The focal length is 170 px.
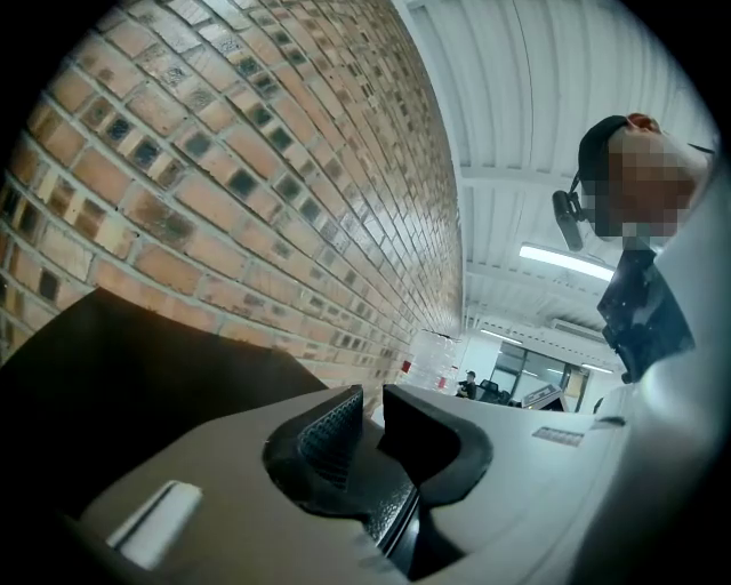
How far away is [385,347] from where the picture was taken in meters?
0.856

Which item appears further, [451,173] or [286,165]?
[451,173]

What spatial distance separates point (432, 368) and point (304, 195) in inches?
34.90

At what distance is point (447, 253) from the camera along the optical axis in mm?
1336

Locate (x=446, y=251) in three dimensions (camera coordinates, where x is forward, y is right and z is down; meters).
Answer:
(1.314, 0.611, -0.339)

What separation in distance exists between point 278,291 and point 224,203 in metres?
0.201

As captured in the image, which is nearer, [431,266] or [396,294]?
[396,294]

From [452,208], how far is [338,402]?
151.5 cm

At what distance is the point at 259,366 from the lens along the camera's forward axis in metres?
0.254

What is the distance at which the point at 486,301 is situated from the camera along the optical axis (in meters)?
3.676

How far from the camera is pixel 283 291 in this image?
0.360 metres

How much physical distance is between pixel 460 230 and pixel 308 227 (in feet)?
5.637

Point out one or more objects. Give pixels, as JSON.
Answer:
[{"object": "lit strip light", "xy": [569, 262]}]

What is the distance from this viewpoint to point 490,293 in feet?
10.765

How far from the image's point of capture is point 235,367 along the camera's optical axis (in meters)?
0.208

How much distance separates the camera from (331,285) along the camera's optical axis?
0.468m

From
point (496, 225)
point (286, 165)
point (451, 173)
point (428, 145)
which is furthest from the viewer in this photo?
point (496, 225)

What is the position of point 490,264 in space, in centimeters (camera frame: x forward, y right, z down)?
(253.4, 200.9, -49.0)
